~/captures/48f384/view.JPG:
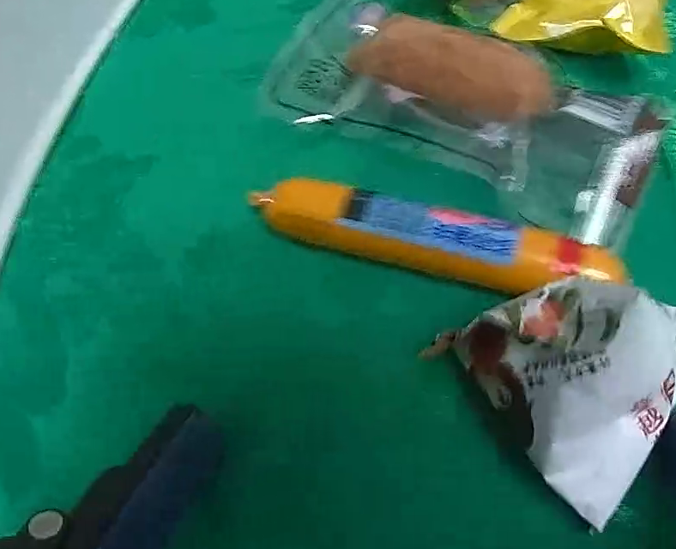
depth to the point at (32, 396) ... 5.2 inches.
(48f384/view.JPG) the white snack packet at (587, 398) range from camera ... 3.6 inches.
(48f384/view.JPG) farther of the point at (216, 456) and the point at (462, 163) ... The point at (462, 163).
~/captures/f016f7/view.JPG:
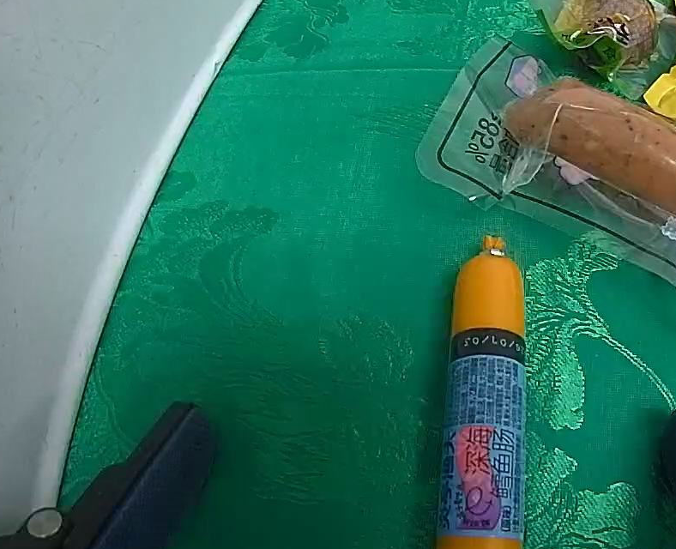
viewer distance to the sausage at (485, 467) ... 3.6 inches.
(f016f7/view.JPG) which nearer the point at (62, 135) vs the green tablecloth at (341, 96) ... The point at (62, 135).
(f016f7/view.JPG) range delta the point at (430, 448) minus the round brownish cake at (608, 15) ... -1.7 inches.
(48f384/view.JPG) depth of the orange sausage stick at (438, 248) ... 4.7 inches.
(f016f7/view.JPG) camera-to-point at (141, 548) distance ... 3.2 inches.
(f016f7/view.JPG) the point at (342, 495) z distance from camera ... 4.2 inches.
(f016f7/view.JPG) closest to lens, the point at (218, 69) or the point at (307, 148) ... The point at (307, 148).
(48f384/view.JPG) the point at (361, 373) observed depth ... 4.8 inches.
